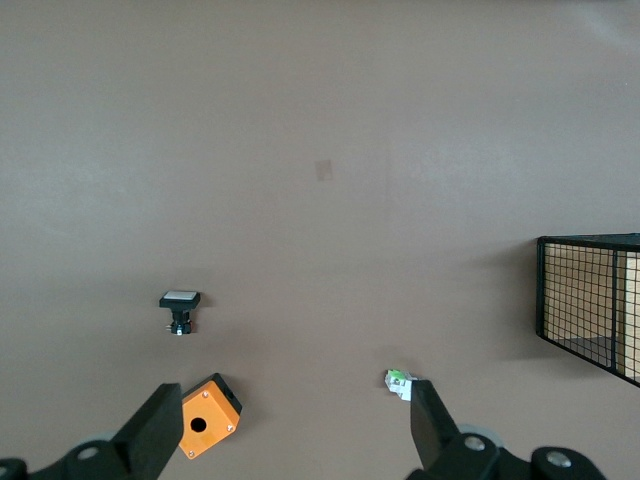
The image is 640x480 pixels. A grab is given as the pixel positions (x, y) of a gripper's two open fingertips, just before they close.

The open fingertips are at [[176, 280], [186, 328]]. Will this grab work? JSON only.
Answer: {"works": false, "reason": "slips"}

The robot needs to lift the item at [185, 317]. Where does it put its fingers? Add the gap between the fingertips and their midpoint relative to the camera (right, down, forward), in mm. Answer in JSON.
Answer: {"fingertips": [[157, 302], [206, 307]], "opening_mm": 73, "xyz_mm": [-209, 90, 573]}

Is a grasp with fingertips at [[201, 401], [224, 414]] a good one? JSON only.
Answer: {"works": false, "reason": "too_narrow"}

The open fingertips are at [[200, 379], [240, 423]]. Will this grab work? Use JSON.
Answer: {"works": true}

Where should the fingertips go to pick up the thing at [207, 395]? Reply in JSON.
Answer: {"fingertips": [[186, 393], [240, 422]]}

